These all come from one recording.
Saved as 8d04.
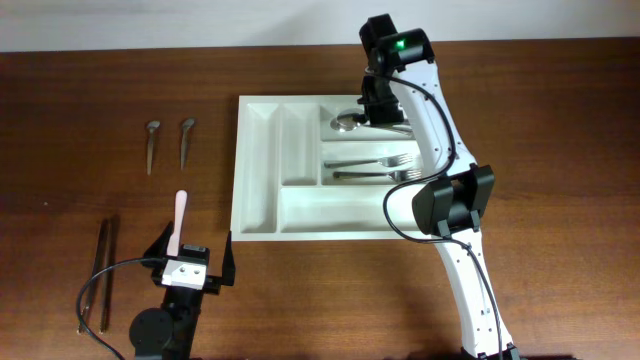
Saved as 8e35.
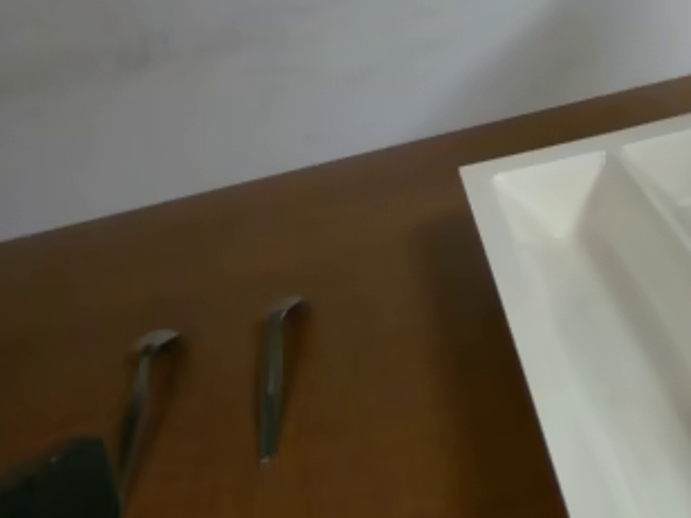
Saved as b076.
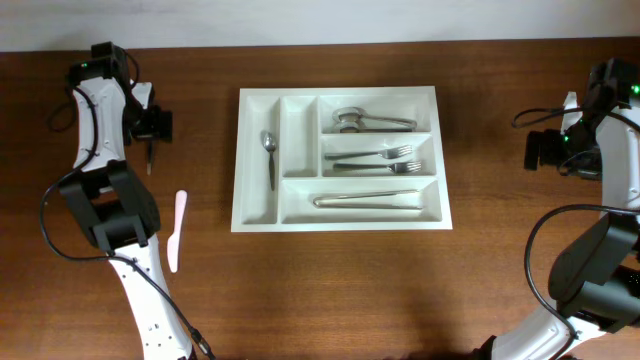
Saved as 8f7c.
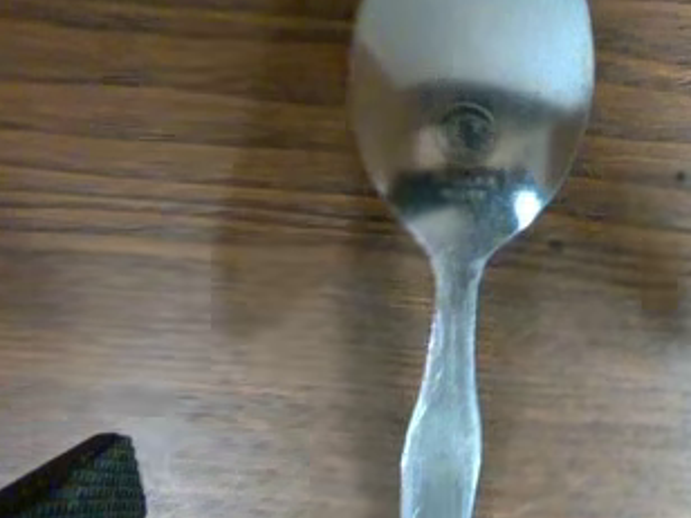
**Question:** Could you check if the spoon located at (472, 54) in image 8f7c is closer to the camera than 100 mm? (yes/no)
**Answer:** yes

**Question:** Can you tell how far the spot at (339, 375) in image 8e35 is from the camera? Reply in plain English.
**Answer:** 390 mm from the camera.

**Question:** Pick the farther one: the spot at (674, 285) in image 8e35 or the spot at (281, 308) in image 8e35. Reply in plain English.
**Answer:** The spot at (281, 308) in image 8e35, by depth.

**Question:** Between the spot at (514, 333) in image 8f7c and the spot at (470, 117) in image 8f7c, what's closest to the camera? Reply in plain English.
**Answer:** Should be the spot at (470, 117) in image 8f7c.

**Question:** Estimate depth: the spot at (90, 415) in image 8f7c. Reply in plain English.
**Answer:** Somewhere near 126 mm.

